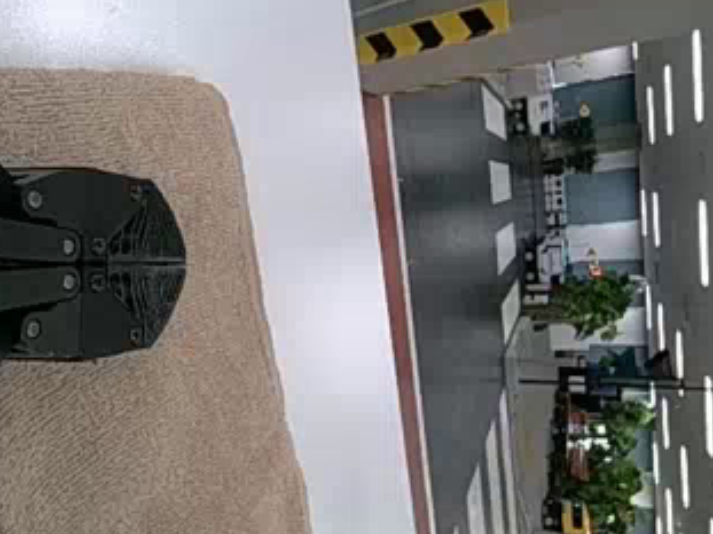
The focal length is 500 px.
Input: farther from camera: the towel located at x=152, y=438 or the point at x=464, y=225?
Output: point at x=464, y=225
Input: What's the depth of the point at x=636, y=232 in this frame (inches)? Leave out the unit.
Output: 372.5
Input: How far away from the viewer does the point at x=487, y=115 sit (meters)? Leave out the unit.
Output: 6.366
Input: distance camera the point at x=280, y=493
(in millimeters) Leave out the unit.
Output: 277
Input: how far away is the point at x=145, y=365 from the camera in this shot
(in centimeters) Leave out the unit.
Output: 20.5
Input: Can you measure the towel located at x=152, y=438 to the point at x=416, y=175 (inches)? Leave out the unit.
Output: 132.1
